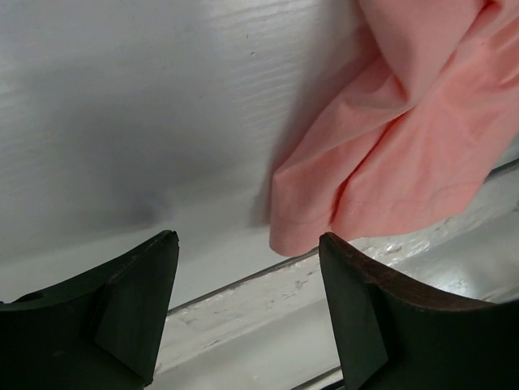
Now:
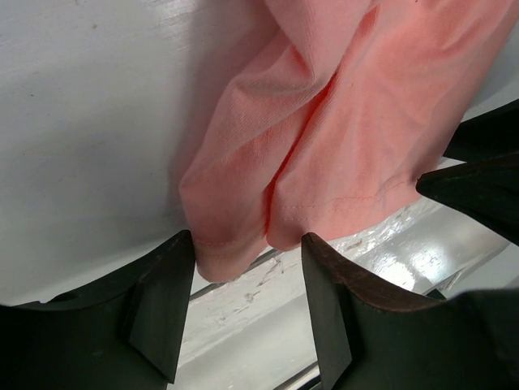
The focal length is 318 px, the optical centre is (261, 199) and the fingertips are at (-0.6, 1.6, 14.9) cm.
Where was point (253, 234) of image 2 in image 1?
[321, 223]
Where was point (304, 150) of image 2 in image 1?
[377, 156]
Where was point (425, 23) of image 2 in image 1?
[487, 62]
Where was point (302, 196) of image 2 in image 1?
[369, 194]
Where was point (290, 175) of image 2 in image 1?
[362, 175]
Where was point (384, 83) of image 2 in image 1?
[447, 107]
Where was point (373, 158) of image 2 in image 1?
[430, 169]
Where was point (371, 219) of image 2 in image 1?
[419, 223]
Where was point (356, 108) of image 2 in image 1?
[422, 126]
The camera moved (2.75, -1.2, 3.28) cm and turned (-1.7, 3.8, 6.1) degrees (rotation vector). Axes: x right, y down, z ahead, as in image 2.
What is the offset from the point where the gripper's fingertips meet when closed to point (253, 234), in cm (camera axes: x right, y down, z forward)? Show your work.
In image 1: (321, 223)
Lens distortion: small
Corrected for the turn = (321, 223) rotated by (1.7, -3.8, -6.1) degrees = (301, 208)
Parallax in x = 301 − 253 = 48 px
Pixels from centre = 301 − 261 = 40 px
Depth = (focal length × move right − pixels from centre × move ahead) ÷ parallax = (318 × 2.75 − 40 × 3.28) ÷ 48 = (874.5 − 131.2) ÷ 48 = 743.3 ÷ 48 = 15.5 cm
Right of the camera = (x − centre x) × depth ÷ focal length = (253 − 261) × 15.5 ÷ 318 = -0.4 cm
Down from the camera = (y − centre y) × depth ÷ focal length = (234 − 199) × 15.5 ÷ 318 = 1.7 cm
Offset = (right, down, depth) − fingertips = (-0.4, 1.7, 15.5) − (-0.6, 1.6, 14.9) = (0.2, 0.1, 0.6) cm
Between the fingers? yes
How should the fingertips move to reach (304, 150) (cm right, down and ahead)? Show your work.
In image 1: (377, 156)
Lens distortion: small
Corrected for the turn = (377, 156) rotated by (1.7, -3.8, -6.1) degrees = (349, 137)
Parallax in x = 349 − 304 = 45 px
Pixels from centre = 349 − 261 = 88 px
Depth = (focal length × move right − pixels from centre × move ahead) ÷ parallax = (318 × 2.75 − 88 × 3.28) ÷ 45 = (874.5 − 288.64) ÷ 45 = 585.86 ÷ 45 = 13.0 cm
Right of the camera = (x − centre x) × depth ÷ focal length = (304 − 261) × 13.0 ÷ 318 = 1.8 cm
Down from the camera = (y − centre y) × depth ÷ focal length = (150 − 199) × 13.0 ÷ 318 = -2.0 cm
Offset = (right, down, depth) − fingertips = (1.8, -2.0, 13.0) − (-0.6, 1.6, 14.9) = (2.4, -3.6, -1.9) cm
Between the fingers? no
